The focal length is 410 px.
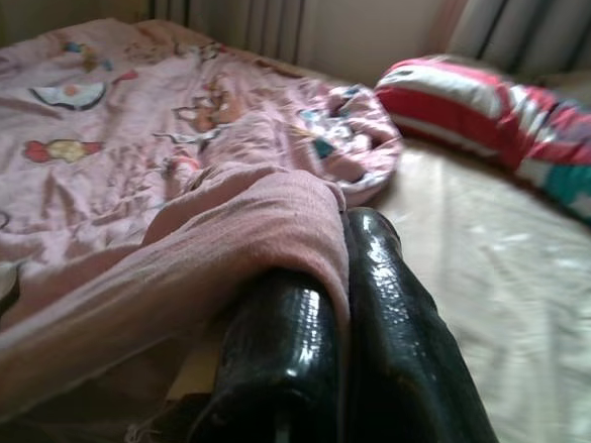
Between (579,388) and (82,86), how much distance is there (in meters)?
1.028

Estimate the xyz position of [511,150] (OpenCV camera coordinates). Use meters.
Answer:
(0.535, -0.175, 0.991)

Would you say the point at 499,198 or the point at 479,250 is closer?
the point at 479,250

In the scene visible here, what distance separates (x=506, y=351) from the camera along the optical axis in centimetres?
53.4

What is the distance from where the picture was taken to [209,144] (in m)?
0.714

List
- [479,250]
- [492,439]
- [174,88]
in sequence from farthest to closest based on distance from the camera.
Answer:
[174,88] > [479,250] > [492,439]

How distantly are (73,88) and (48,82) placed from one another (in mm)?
59

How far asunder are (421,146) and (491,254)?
17.84 inches

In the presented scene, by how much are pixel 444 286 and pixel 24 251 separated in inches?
22.08

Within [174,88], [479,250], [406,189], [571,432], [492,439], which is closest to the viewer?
[492,439]

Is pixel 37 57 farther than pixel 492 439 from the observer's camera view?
Yes

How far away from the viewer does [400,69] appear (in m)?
1.149

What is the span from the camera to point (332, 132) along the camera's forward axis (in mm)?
1026

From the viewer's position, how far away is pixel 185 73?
1084 mm

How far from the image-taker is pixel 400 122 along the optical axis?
3.763 ft

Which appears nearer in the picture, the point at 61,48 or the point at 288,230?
the point at 288,230

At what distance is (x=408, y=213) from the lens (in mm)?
790

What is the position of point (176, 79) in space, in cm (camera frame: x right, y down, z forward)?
(-30.8, -36.7, 103.5)

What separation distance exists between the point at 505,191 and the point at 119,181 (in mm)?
840

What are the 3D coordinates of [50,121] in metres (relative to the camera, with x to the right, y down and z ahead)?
(-0.467, -0.190, 0.765)

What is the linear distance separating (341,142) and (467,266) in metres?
0.437

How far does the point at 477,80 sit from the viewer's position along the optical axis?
105.0 cm

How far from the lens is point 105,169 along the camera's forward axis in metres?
0.614
